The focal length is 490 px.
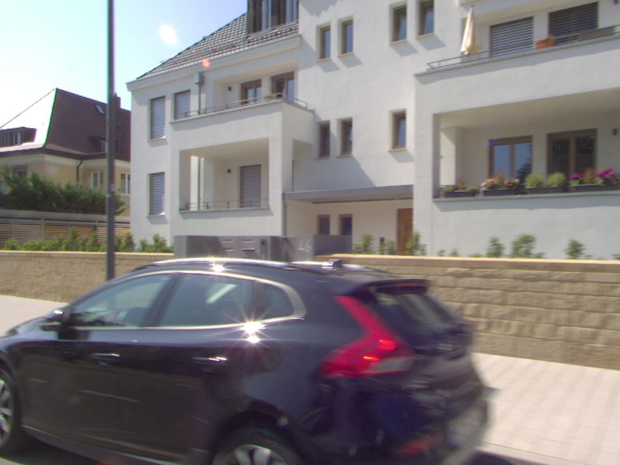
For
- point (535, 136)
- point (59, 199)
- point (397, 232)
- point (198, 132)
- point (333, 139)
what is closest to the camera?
point (535, 136)

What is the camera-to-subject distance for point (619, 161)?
11.0 metres

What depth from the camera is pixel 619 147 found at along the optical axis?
11.0m

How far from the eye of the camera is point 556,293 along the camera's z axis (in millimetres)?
6014

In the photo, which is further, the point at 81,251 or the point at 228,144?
the point at 228,144

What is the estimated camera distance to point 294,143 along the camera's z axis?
15390 mm

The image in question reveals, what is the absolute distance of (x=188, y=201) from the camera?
58.2 ft

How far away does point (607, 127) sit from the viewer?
1120cm

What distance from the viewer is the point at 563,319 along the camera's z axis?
594 cm

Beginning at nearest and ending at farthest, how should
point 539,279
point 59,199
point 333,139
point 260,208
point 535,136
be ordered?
1. point 539,279
2. point 535,136
3. point 333,139
4. point 260,208
5. point 59,199

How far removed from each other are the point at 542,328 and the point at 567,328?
0.30 metres

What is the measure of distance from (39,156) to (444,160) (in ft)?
93.0

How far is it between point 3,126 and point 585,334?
41.2 metres

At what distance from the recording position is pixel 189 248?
10.4 meters

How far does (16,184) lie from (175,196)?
8.20 m

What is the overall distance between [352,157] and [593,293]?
9.92m

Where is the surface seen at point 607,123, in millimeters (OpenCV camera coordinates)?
(7094, -2505, 11218)

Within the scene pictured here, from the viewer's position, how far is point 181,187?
17588mm

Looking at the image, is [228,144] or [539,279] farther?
[228,144]

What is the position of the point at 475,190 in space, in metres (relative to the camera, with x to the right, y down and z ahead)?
(3.84, -0.93, 11.17)

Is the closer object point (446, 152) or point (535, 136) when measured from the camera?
point (535, 136)

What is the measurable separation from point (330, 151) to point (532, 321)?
1015 cm

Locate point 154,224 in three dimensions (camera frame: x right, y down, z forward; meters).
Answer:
(-6.26, -0.32, 20.86)
